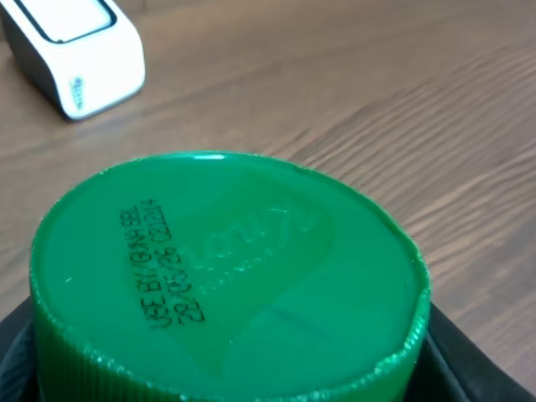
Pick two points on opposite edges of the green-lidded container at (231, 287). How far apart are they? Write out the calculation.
True size ~ 6.5 cm
Opposite edges: (30, 276), (428, 276)
Size in pixels = 428 - 30 = 398 px
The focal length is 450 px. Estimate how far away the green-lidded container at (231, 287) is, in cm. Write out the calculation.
Depth = focal length * true size / size in pixels = 450 * 6.5 / 398 = 7.3 cm
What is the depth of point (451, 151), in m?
0.42
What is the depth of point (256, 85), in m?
0.46
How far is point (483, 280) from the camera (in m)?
0.33
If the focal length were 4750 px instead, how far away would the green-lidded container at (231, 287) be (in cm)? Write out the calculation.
Depth = focal length * true size / size in pixels = 4750 * 6.5 / 398 = 77.6 cm
